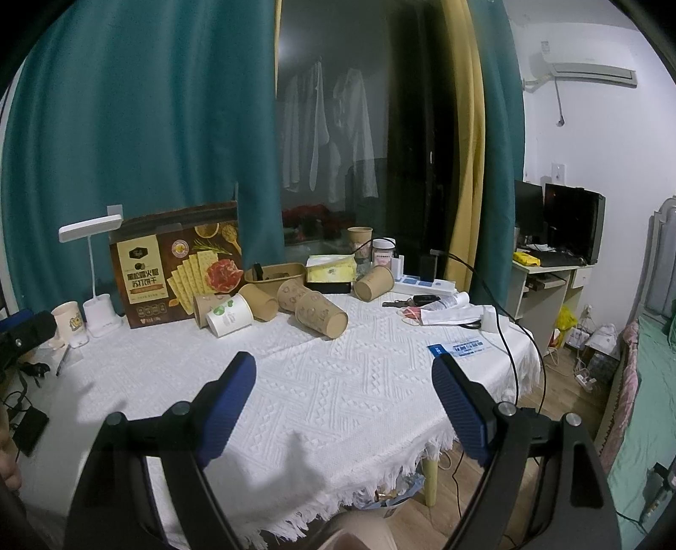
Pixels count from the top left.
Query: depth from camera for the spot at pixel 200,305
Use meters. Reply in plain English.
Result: The distance from the camera to the spot at pixel 200,305 is 0.492 meters.
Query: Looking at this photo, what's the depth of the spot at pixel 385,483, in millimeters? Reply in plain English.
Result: The spot at pixel 385,483 is at a depth of 251 millimeters.
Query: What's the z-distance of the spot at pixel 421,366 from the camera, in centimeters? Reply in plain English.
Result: From the viewpoint of this photo, the spot at pixel 421,366 is 38.9 centimeters away.
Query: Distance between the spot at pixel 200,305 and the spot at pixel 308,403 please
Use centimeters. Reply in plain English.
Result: The direct distance between the spot at pixel 200,305 and the spot at pixel 308,403 works out to 32.1 centimeters.
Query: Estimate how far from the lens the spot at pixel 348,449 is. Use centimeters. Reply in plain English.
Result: The spot at pixel 348,449 sits 25.2 centimeters from the camera.
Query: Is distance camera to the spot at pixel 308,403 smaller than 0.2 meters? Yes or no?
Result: No.
